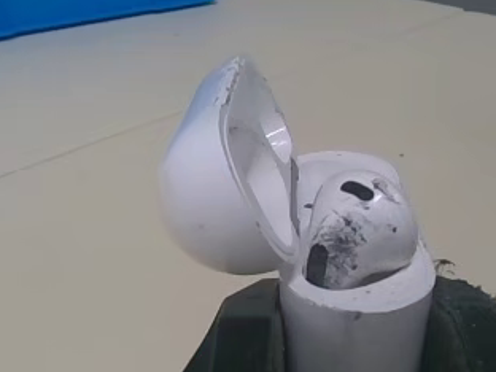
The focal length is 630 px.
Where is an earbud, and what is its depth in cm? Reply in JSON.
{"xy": [358, 239], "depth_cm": 7.6}
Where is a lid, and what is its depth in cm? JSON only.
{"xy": [267, 167], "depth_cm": 8.7}
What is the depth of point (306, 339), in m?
0.078
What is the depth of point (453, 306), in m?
0.076
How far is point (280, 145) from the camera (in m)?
0.095
